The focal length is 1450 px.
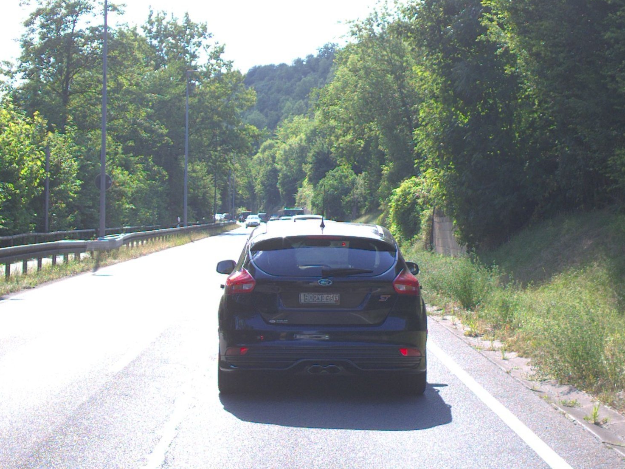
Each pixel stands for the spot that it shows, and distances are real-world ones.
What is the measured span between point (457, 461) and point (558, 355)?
191 inches

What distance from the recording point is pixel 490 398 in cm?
1220

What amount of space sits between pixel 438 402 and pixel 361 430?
1898 mm

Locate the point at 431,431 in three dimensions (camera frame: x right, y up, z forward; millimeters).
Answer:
(853, -1401, 10423)

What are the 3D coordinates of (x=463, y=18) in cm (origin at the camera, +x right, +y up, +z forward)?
(361, 511, 3470)

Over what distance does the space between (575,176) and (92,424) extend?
890 inches

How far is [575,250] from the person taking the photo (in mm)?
27486

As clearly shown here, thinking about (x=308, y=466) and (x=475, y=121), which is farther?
(x=475, y=121)

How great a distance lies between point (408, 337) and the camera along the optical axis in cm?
1165

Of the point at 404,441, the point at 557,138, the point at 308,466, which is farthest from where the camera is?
the point at 557,138

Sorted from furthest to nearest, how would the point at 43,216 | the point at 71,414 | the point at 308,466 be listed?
the point at 43,216 > the point at 71,414 > the point at 308,466

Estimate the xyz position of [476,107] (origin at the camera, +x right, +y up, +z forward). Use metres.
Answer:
(3.97, 3.05, 35.26)

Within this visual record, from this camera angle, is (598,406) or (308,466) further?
(598,406)

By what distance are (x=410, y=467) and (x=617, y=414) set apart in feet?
9.51

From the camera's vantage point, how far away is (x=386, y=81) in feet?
238

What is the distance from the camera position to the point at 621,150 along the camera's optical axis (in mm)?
26691

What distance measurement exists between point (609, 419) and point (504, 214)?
2341cm

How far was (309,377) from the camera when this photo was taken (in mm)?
11832

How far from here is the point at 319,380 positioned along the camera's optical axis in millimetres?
12022

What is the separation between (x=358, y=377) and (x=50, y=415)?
2497mm

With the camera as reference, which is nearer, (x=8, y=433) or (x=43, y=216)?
(x=8, y=433)

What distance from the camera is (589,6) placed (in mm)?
24206

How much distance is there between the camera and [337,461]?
906 cm
